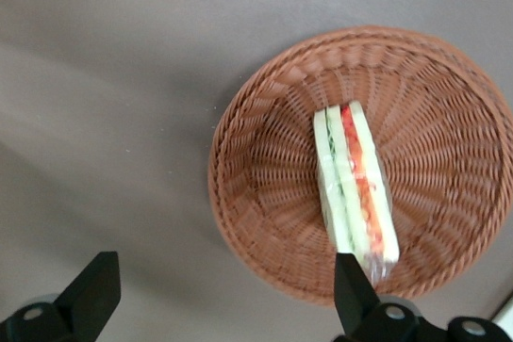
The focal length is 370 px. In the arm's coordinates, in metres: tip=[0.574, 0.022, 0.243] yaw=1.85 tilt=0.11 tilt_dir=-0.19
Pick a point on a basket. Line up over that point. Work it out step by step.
Basket: at (264, 125)
Where the gripper would land: (255, 133)
Gap right in the picture ~ 0.009 m
Gap up in the picture ~ 0.008 m
Picture right, in the arm's axes = (cos(yaw), sin(yaw)) = (cos(1.85), sin(1.85)) = (-0.276, 0.961)
Picture up, in the arm's axes = (-sin(yaw), cos(yaw)) = (-0.961, -0.276)
Move = gap right * picture right + gap up * picture up = 0.009 * (-0.276, 0.961) + 0.008 * (-0.961, -0.276) = (-0.010, 0.006) m
New position = tip + move = (0.574, 0.022) + (-0.010, 0.006) = (0.564, 0.028) m
Length of the move = sqrt((-0.010)**2 + 0.006**2) = 0.012 m
Already lined up (within 0.02 m)? 0.012 < 0.02, so yes
